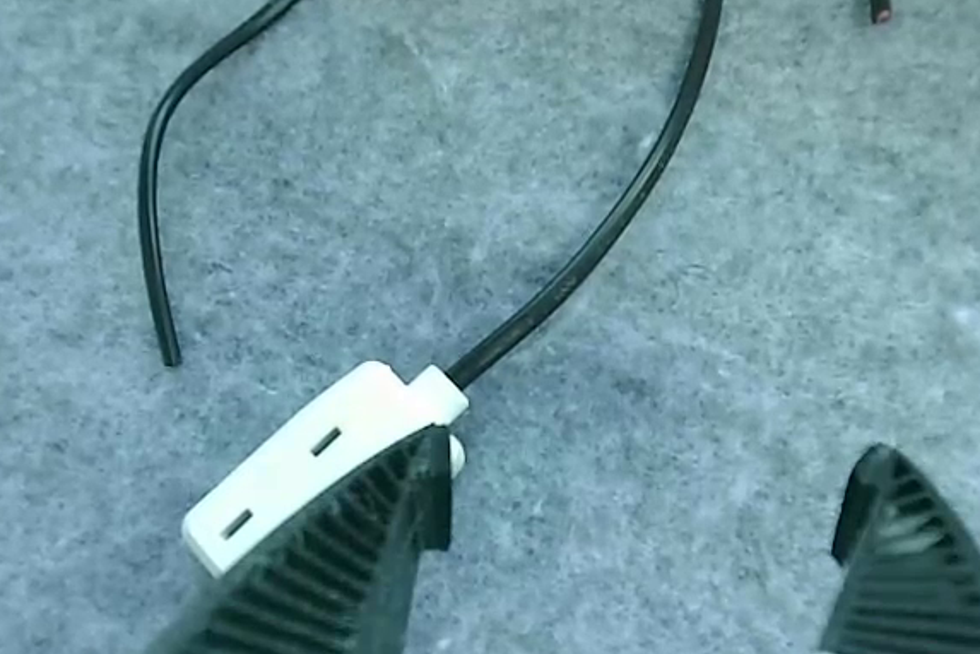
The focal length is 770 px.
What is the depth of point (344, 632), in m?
0.086
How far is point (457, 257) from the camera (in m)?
0.183
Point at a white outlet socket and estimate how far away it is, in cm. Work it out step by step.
Pixel: (303, 471)
Edges: (185, 541), (439, 371)
Size in the image = √((439 − 185)² + (541 − 371)²) = 306 px
Real size ≈ 5.7 cm
Depth = focal length × real size ÷ size in the image = 770 × 5.7 ÷ 306 = 14.3 cm
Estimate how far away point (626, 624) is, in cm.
15.5
